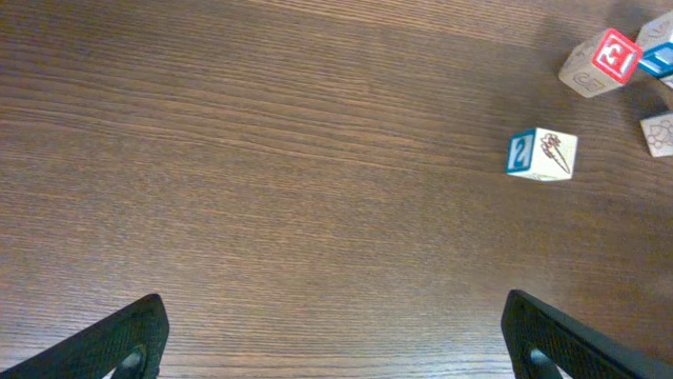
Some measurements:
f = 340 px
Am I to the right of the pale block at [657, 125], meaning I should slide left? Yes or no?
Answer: No
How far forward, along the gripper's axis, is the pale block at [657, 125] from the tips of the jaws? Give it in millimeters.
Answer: ~182 mm
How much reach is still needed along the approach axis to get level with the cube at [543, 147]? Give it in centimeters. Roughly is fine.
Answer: ~15 cm
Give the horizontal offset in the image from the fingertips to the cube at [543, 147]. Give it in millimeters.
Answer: Right 139 mm
